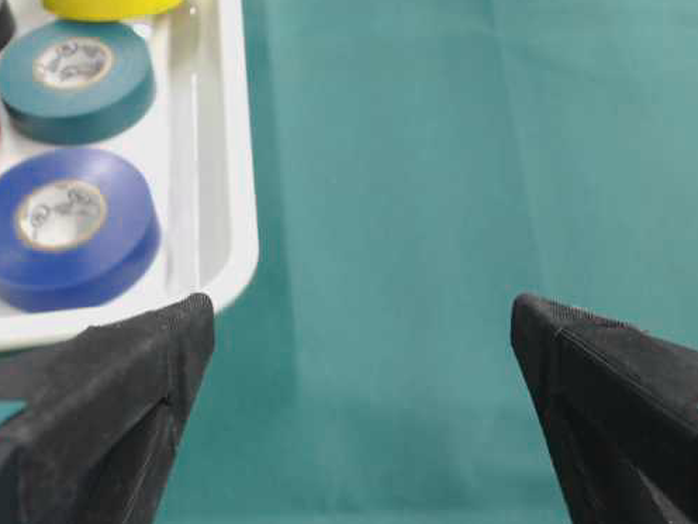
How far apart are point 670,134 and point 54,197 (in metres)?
0.277

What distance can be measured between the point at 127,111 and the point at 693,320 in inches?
10.34

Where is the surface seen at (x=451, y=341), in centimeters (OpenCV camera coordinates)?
(3.9, 3.1, 34.7)

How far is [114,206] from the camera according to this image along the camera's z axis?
0.369 m

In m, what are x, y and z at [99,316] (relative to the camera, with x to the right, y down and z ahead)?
(-0.091, 0.020, 0.325)

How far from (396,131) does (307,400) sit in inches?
5.79

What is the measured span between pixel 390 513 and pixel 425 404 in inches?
1.73

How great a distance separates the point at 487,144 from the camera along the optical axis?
16.27 inches

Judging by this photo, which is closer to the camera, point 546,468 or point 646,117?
point 546,468

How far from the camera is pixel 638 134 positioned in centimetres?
41.5

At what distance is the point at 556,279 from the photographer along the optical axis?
364mm

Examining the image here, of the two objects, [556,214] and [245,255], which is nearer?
[245,255]

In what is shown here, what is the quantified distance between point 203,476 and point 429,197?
0.157 meters

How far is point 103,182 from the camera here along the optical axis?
1.235ft

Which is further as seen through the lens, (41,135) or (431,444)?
(41,135)

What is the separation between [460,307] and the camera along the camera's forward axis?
356mm

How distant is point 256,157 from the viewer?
0.411 m

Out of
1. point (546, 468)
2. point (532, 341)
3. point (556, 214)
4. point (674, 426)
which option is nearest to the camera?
point (674, 426)

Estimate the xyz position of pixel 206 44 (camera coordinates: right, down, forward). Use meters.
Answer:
(-0.072, -0.109, 0.450)

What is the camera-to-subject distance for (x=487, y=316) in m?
0.353

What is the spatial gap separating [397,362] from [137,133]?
6.81 inches

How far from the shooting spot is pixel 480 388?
0.333 metres

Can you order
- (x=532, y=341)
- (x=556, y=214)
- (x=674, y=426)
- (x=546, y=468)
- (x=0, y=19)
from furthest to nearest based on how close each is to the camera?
(x=0, y=19) > (x=556, y=214) > (x=546, y=468) > (x=532, y=341) > (x=674, y=426)
